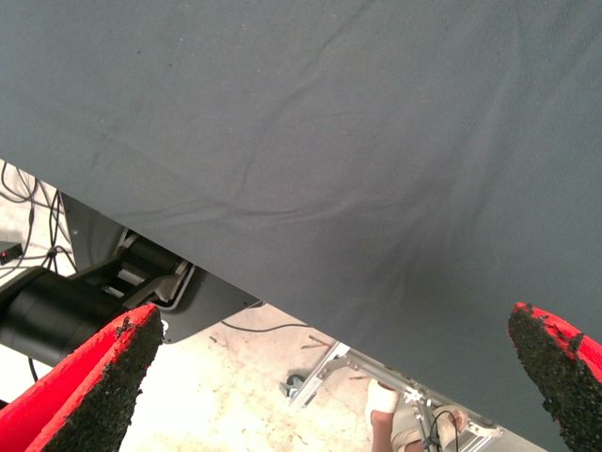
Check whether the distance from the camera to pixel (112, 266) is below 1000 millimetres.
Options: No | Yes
Yes
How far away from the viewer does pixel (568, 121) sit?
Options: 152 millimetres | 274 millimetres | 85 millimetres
274 millimetres
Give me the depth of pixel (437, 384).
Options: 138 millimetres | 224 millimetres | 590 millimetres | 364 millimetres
364 millimetres
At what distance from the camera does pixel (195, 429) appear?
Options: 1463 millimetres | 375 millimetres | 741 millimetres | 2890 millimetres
1463 millimetres
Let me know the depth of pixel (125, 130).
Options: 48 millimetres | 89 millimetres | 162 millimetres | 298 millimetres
298 millimetres
